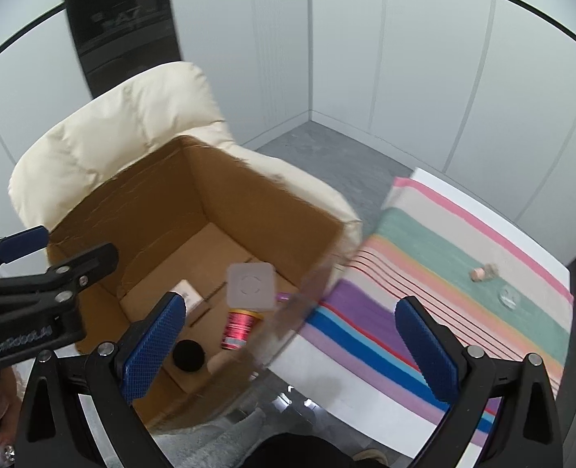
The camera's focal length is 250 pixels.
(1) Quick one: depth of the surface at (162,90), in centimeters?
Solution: The depth is 42.7 cm.
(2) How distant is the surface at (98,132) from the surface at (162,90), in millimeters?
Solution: Looks like 163 mm.
